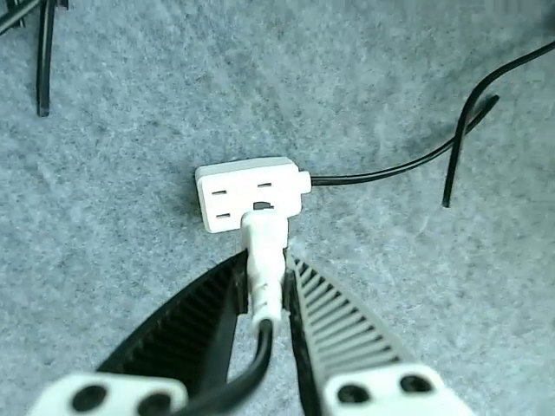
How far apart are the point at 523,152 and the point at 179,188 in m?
0.215

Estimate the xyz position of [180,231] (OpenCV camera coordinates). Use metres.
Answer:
(-0.051, 0.012, 0.205)

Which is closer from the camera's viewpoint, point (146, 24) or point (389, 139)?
point (146, 24)

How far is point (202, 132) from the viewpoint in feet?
0.630

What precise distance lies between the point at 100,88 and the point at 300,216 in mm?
117

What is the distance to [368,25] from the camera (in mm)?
200

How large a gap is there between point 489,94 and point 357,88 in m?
0.086

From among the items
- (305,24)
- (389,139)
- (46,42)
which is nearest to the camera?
(46,42)

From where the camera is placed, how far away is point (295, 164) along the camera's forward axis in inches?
8.25

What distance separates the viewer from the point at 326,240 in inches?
9.05

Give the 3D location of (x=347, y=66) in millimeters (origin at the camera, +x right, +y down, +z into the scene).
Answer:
(36, -74, 202)

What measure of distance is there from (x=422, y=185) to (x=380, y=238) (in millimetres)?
41

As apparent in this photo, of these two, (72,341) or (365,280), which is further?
(365,280)

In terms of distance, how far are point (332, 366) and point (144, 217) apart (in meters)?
0.143

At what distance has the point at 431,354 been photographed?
0.282 meters

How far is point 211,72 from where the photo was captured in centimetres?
18.5

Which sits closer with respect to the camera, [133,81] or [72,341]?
[133,81]

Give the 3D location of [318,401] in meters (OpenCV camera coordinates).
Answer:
(0.008, 0.036, 0.074)

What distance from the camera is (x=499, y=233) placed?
265mm

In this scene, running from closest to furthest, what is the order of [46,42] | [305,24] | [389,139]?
1. [46,42]
2. [305,24]
3. [389,139]

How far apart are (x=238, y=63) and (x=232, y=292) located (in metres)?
0.120

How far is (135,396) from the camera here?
0.230 feet

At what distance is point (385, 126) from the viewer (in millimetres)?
219
